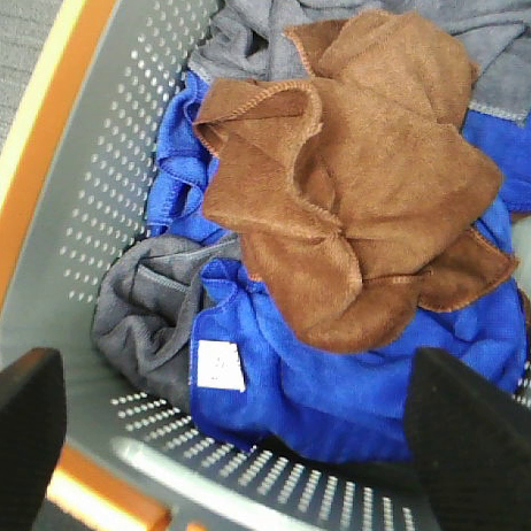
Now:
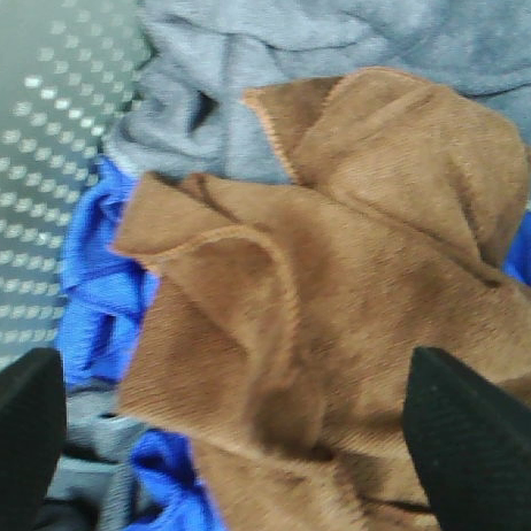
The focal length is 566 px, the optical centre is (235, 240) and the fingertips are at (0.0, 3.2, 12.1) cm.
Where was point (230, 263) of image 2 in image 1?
[276, 118]
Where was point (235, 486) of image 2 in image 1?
[275, 261]
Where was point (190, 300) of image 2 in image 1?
[249, 144]
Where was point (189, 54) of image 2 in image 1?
[247, 5]
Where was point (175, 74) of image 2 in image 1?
[237, 18]
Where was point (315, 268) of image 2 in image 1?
[330, 126]
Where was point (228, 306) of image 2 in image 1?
[274, 144]
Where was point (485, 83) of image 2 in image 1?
[448, 27]
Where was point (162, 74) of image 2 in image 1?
[228, 18]
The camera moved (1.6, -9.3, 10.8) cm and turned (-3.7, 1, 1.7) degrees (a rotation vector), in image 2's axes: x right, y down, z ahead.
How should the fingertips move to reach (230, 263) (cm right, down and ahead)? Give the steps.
Match in image 1: (276, 118)
Lens distortion: small
Without the rotation = (276, 118) rotated by (3.7, -1, -1.7) degrees = (262, 78)
Shift in y = 78 - 263 = -185 px
Pixels from centre = 78 - 240 = -162 px
Depth = (focal length * move down - pixels from centre * move ahead) / shift = (566 * (-9.3) - (-162) * 10.8) / (-185) = (-5263.8 - (-1749.6)) / (-185) = -3514.2 / (-185) = 19.0 cm
Right of the camera = (x - centre x) * depth / focal length = (230 - 235) * 19.0 / 566 = -0.2 cm
Down from the camera = (y - centre y) * depth / focal length = (263 - 240) * 19.0 / 566 = 0.8 cm
From the fingertips = (right, down, depth) - fingertips = (-0.2, 0.8, 19.0) - (0.0, 3.2, 12.1) = (-0.2, -2.4, 6.9) cm
Between the fingers? no
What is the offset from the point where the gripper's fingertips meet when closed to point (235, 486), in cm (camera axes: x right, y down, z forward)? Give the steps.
Match in image 1: (275, 261)
Lens distortion: small
Without the rotation = (275, 261) rotated by (3.7, -1, -1.7) degrees = (265, 223)
Shift in y = 223 - 486 = -263 px
Pixels from centre = 223 - 240 = -17 px
Depth = (focal length * move down - pixels from centre * move ahead) / shift = (566 * (-9.3) - (-17) * 10.8) / (-263) = (-5263.8 - (-183.6)) / (-263) = -5080.2 / (-263) = 19.3 cm
Right of the camera = (x - centre x) * depth / focal length = (235 - 235) * 19.3 / 566 = 0.0 cm
Down from the camera = (y - centre y) * depth / focal length = (486 - 240) * 19.3 / 566 = 8.4 cm
From the fingertips = (right, down, depth) - fingertips = (0.0, 8.4, 19.3) - (0.0, 3.2, 12.1) = (0.0, 5.2, 7.2) cm
Between the fingers? no
